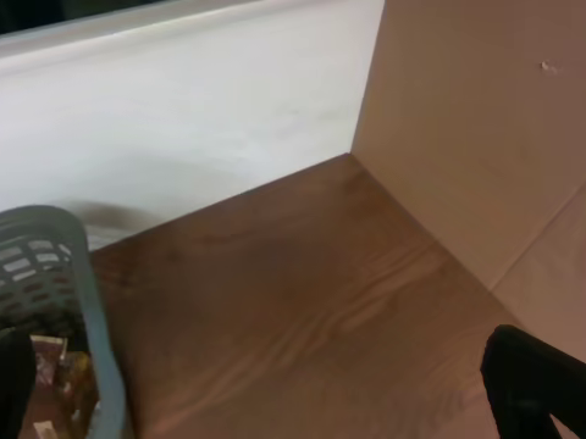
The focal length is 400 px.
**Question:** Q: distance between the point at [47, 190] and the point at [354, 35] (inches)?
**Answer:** 22.7 inches

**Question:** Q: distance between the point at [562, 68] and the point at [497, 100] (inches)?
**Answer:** 3.6 inches

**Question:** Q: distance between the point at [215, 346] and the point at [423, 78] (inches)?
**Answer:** 21.8 inches

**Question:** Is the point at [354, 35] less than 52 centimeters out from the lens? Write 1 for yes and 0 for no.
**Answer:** 0

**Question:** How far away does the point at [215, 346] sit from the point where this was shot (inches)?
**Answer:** 24.4 inches

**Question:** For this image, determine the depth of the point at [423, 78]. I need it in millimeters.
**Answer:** 667 millimeters

